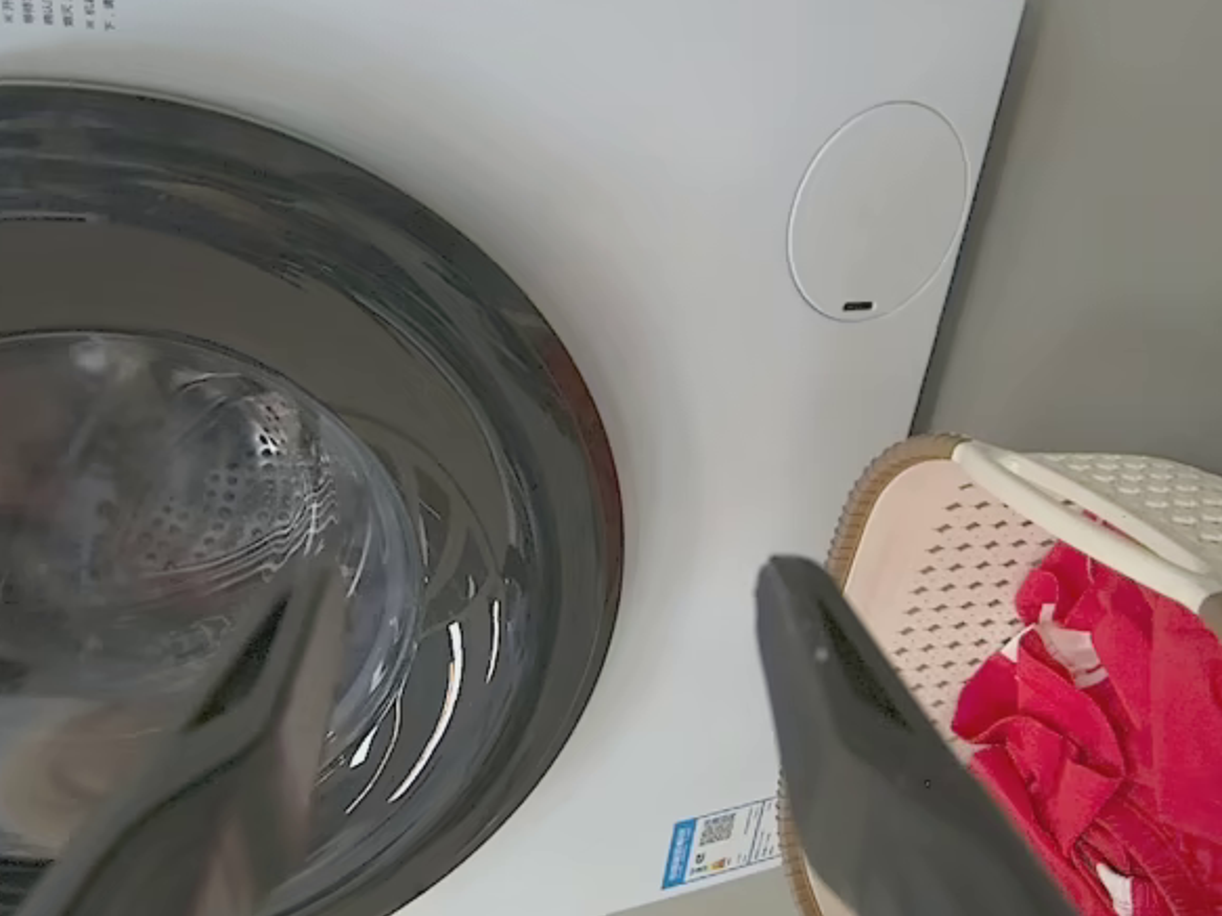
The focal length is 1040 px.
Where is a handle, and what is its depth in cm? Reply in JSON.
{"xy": [1139, 552], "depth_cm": 34.1}
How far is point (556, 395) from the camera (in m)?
0.464
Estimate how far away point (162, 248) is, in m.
0.381
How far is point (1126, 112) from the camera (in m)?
0.487
